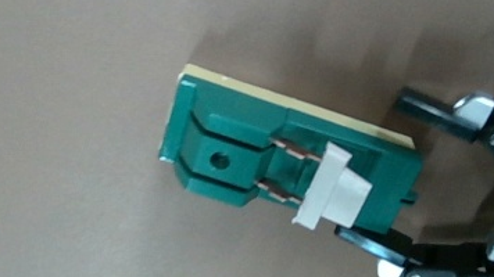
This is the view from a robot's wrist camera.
physical length of the switch at pixel [272, 159]: 11.9 centimeters
the switch at pixel [272, 159] width (real): 4.9 centimeters
depth reading for the switch at pixel [272, 159]: 24.5 centimeters
